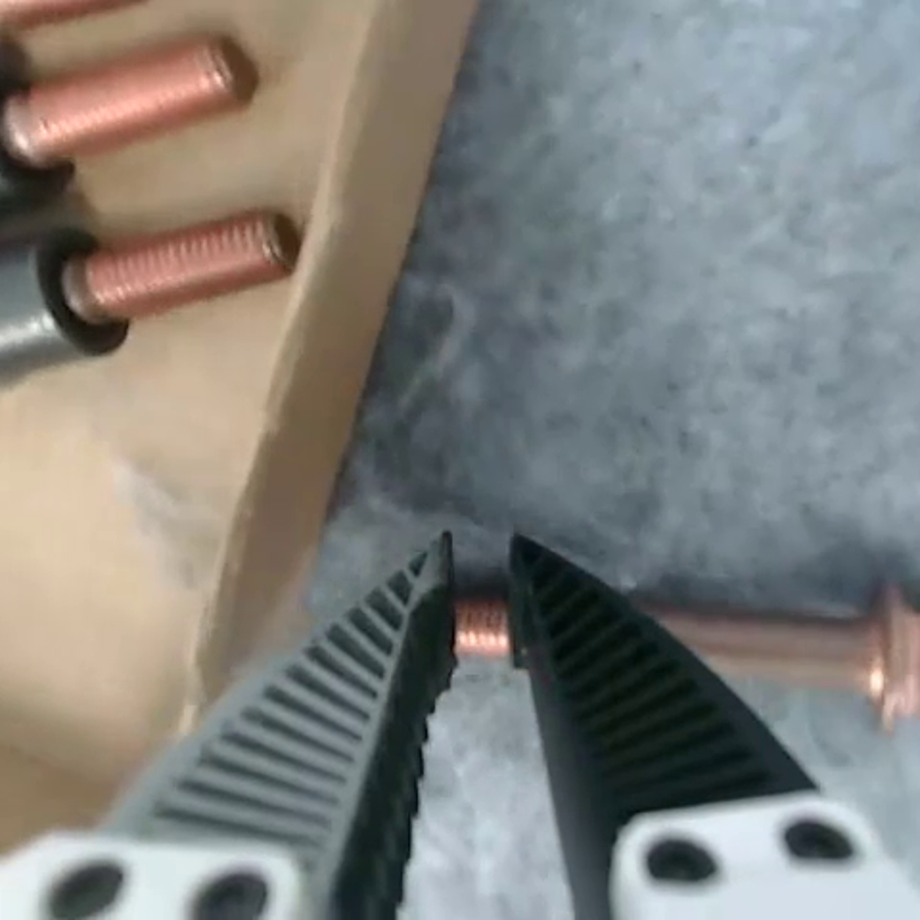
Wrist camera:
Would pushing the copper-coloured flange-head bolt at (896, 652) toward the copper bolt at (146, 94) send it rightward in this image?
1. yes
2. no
2
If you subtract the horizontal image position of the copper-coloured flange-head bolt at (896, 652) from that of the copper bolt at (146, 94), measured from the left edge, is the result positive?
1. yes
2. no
2
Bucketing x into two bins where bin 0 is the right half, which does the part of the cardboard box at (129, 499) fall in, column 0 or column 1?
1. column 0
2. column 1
2
